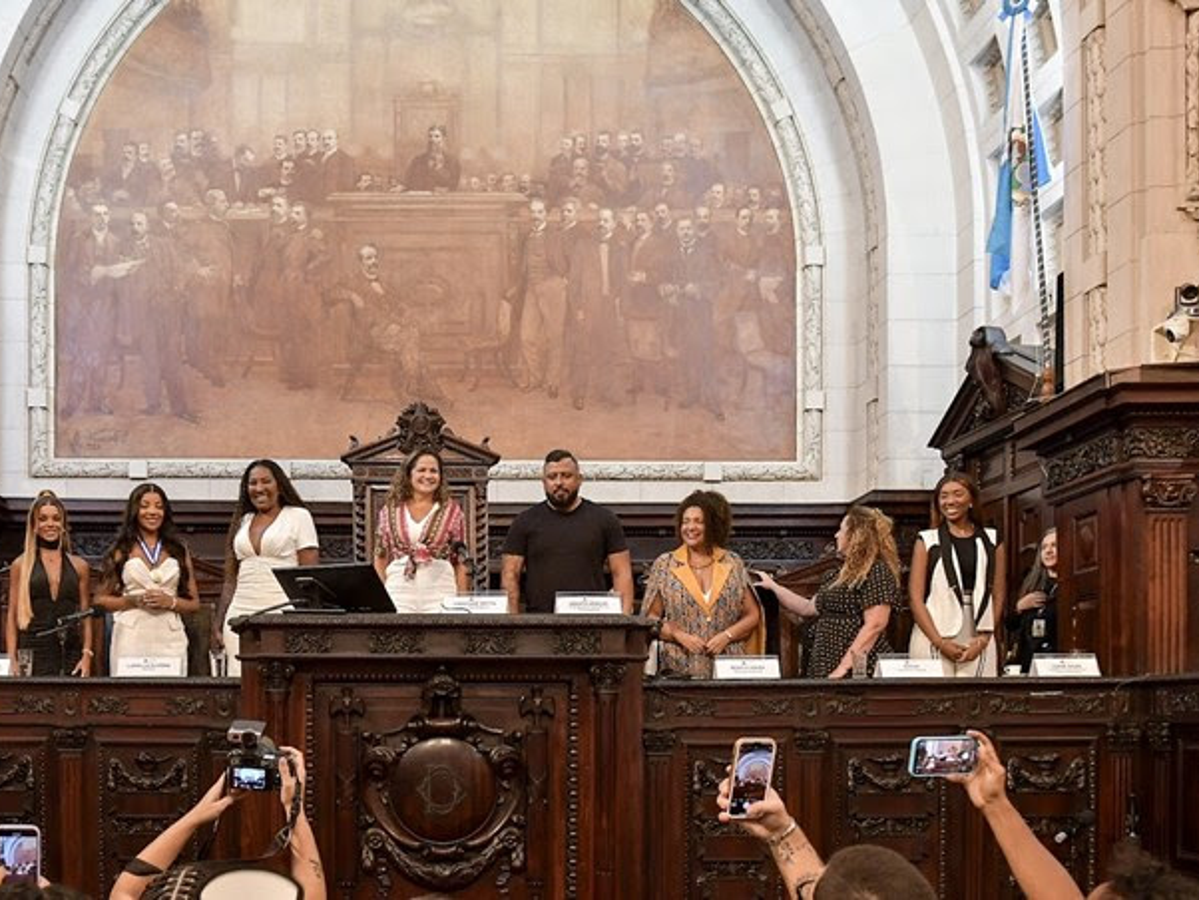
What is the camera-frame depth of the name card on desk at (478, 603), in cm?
839.1
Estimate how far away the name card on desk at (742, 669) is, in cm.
908.6
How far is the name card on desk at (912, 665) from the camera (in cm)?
925.0
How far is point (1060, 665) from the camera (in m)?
9.320
